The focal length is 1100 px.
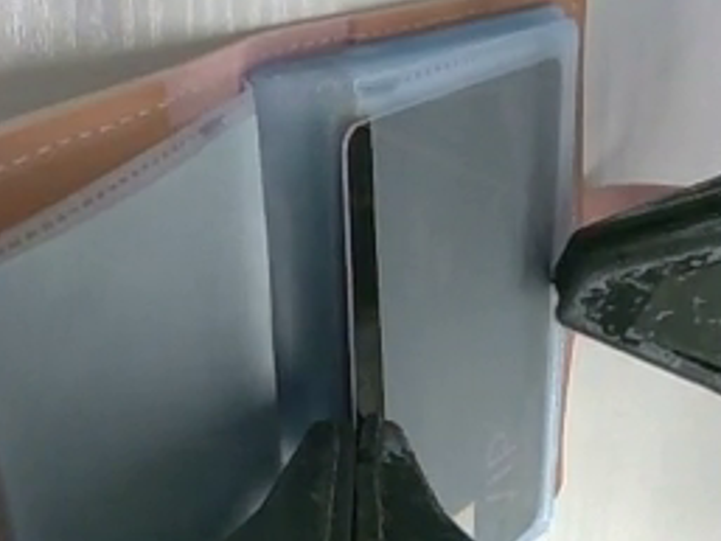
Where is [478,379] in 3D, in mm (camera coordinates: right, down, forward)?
(19, 17, 174)

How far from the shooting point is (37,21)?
0.116 meters

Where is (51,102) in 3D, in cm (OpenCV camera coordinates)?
(-3.4, -1.8, 11.9)

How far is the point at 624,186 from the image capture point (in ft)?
0.716

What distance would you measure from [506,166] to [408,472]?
6.3cm

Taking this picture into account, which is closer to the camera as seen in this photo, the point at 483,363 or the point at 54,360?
the point at 54,360

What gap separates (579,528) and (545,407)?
62 mm

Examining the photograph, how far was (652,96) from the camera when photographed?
0.728 feet

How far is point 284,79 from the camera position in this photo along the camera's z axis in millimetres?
134

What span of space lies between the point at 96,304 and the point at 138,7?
3.6 centimetres

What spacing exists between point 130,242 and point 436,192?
54 mm

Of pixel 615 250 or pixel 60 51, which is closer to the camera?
pixel 60 51

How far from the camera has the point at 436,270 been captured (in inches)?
6.21

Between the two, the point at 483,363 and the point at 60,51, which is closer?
the point at 60,51

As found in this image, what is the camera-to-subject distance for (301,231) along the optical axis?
0.136m

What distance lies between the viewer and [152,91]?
0.402 ft

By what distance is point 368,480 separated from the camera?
0.386 ft

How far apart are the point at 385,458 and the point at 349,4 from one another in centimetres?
6.3

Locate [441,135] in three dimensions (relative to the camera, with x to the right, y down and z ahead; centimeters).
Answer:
(1.1, -1.9, 15.3)

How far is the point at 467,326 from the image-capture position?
16.8cm

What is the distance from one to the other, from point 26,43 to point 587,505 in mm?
174
